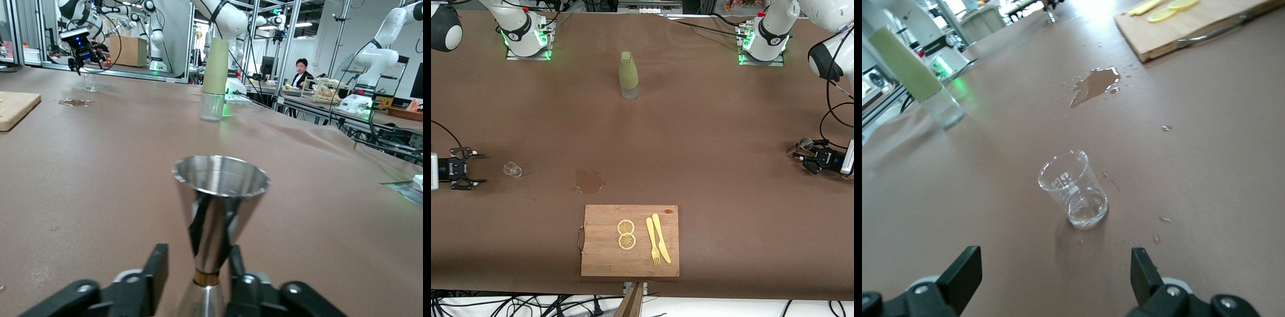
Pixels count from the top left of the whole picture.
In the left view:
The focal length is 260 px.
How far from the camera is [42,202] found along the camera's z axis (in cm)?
27.4

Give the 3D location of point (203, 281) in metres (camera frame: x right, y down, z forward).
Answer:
(-0.005, 0.063, 0.132)

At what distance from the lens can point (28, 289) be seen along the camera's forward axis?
0.177 m

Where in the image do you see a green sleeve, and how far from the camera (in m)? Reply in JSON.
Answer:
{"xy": [215, 79], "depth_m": 0.750}

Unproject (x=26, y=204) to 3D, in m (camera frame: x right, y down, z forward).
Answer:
(-0.198, 0.045, 0.268)

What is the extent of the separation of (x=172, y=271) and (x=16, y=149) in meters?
0.345

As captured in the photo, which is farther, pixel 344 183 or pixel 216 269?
pixel 344 183

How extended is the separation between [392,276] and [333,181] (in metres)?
0.230

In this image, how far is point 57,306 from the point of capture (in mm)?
96

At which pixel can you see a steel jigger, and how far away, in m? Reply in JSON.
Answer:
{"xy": [220, 197], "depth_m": 0.101}

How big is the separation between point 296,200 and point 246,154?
0.625ft

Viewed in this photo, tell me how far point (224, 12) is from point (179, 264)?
1.110m

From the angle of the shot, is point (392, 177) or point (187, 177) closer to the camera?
point (187, 177)

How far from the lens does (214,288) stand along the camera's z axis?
0.447 feet

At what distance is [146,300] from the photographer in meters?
0.109

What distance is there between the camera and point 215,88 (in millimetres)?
760

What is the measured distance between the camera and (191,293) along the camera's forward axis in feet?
0.464

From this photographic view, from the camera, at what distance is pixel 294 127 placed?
34.41 inches

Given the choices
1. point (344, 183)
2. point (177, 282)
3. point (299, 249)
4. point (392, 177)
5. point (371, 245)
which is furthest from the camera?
point (392, 177)
